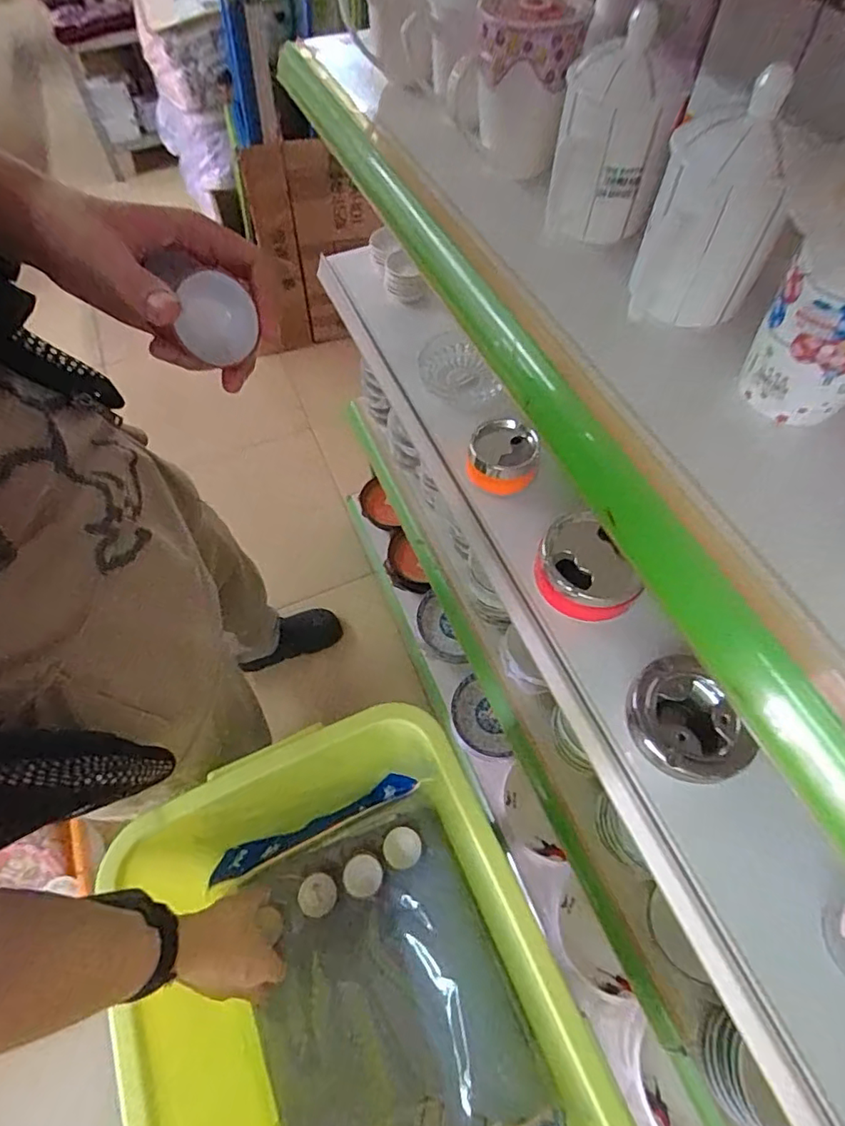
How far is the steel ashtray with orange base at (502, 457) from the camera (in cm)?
67.5
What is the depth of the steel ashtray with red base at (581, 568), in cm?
58.6
